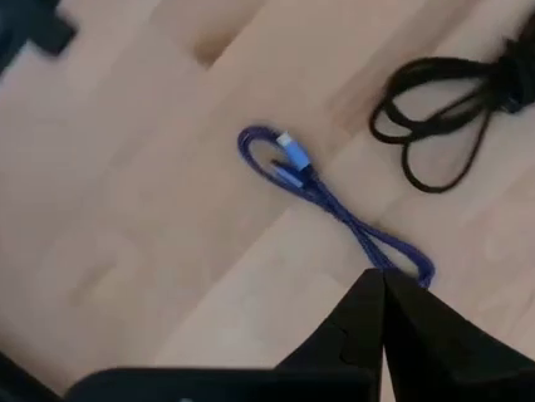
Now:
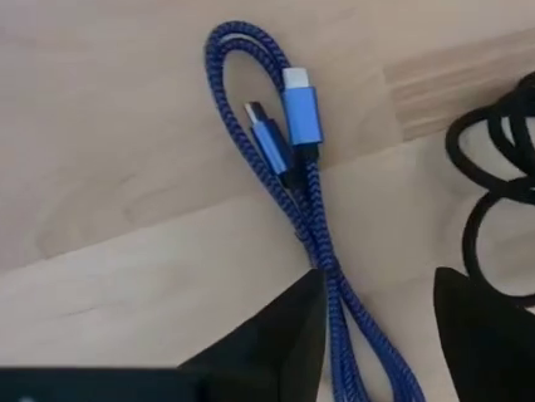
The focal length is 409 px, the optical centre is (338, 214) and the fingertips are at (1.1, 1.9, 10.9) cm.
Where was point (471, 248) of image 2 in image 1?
[410, 175]
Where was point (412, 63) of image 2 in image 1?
[334, 99]
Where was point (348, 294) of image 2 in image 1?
[363, 226]
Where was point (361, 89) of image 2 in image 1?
[317, 127]
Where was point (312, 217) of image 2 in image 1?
[326, 198]
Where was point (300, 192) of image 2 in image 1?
[314, 189]
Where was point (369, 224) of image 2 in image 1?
[357, 186]
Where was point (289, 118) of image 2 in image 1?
[291, 159]
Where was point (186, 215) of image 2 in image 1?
[269, 227]
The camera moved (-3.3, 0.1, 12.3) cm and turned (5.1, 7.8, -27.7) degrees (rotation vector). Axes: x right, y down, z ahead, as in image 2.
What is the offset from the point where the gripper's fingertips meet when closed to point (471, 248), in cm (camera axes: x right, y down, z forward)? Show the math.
Same point in image 1: (410, 175)
Lens distortion: small
Corrected for the turn = (410, 175) rotated by (-5.1, -7.8, 27.7) degrees = (357, 235)
Disparity in x = 357 − 471 = -114 px
Pixels from centre = 357 − 338 = 19 px
Depth = (focal length × move right − pixels from centre × move ahead) / disparity = (409 × (-3.3) − 19 × 12.3) / (-114) = (-1349.7 − 233.7) / (-114) = -1583.4 / (-114) = 13.9 cm
Right of the camera = (x − centre x) × depth / focal length = (471 − 338) × 13.9 / 409 = 4.5 cm
Down from the camera = (y − centre y) × depth / focal length = (248 − 214) × 13.9 / 409 = 1.2 cm
From the fingertips = (right, down, depth) − fingertips = (4.5, 1.2, 13.9) − (1.1, 1.9, 10.9) = (3.4, -0.7, 3.0) cm
Would the fingertips close on that exact spot? no
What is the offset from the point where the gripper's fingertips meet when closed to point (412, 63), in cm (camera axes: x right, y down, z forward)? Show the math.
Same point in image 1: (334, 99)
Lens distortion: small
Corrected for the turn = (334, 99) rotated by (-5.1, -7.8, 27.7) degrees = (325, 134)
Disparity in x = 325 − 412 = -87 px
Pixels from centre = 325 − 338 = -13 px
Depth = (focal length × move right − pixels from centre × move ahead) / disparity = (409 × (-3.3) − (-13) × 12.3) / (-87) = (-1349.7 − (-159.9)) / (-87) = -1189.8 / (-87) = 13.7 cm
Right of the camera = (x − centre x) × depth / focal length = (412 − 338) × 13.7 / 409 = 2.5 cm
Down from the camera = (y − centre y) × depth / focal length = (63 − 214) × 13.7 / 409 = -5.1 cm
From the fingertips = (right, down, depth) − fingertips = (2.5, -5.1, 13.7) − (1.1, 1.9, 10.9) = (1.4, -7.0, 2.8) cm
Would the fingertips close on that exact spot? no
